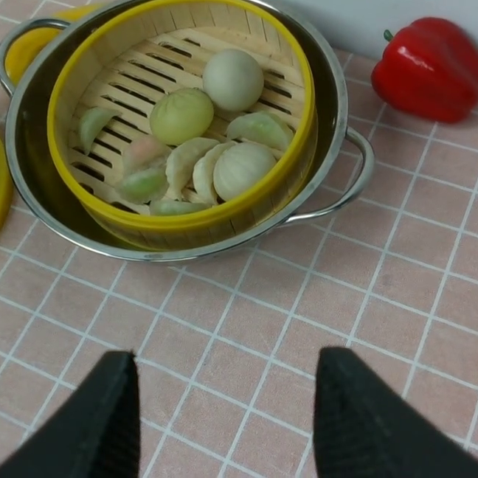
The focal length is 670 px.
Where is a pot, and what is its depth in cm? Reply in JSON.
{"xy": [48, 196], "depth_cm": 53.8}
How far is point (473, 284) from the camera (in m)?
0.511
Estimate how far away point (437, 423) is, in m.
0.466
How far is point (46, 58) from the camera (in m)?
0.591
